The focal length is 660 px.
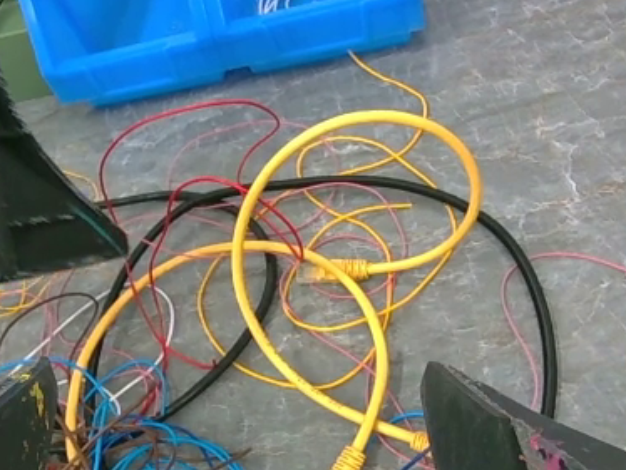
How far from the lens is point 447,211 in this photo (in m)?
0.409

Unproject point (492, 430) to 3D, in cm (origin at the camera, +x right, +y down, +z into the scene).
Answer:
(3.0, 3.3, 11.0)

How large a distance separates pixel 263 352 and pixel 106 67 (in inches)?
11.23

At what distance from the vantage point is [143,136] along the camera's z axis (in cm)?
53.6

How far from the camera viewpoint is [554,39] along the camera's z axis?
1.584ft

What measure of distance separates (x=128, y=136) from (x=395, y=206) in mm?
247

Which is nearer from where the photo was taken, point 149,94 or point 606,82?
point 606,82

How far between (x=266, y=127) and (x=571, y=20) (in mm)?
226

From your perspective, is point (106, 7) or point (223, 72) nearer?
point (223, 72)

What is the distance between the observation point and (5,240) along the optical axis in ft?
0.841

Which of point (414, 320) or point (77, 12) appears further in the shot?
point (77, 12)

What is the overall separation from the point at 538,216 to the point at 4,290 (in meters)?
0.368

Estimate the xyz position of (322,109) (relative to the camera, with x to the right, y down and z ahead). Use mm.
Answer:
(6, -92, 499)

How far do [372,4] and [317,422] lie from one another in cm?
29.3

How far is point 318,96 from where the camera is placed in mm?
510

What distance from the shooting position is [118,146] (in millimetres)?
536

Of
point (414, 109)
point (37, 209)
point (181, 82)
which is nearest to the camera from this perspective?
point (37, 209)

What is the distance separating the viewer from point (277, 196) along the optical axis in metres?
0.454

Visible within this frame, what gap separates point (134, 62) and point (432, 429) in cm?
44.9

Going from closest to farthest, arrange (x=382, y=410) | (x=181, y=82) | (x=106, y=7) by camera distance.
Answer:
(x=382, y=410)
(x=181, y=82)
(x=106, y=7)

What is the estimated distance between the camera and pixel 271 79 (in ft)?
1.765

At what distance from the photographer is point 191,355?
1.269 ft

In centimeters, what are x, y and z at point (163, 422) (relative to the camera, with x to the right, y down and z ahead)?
(-8.6, 10.7, 36.1)
